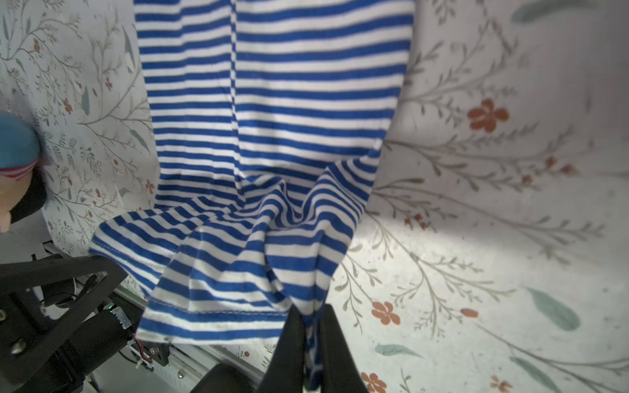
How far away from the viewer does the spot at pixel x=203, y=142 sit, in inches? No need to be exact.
It's roughly 7 inches from the lens.
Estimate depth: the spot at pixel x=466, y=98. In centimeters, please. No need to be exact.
The camera is 10 centimeters from the spot at pixel x=466, y=98.
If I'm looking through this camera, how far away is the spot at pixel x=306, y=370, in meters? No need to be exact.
Around 0.07 meters.
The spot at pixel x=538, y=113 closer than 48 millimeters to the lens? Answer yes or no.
no
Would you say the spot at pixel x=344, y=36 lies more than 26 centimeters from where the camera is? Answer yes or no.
no
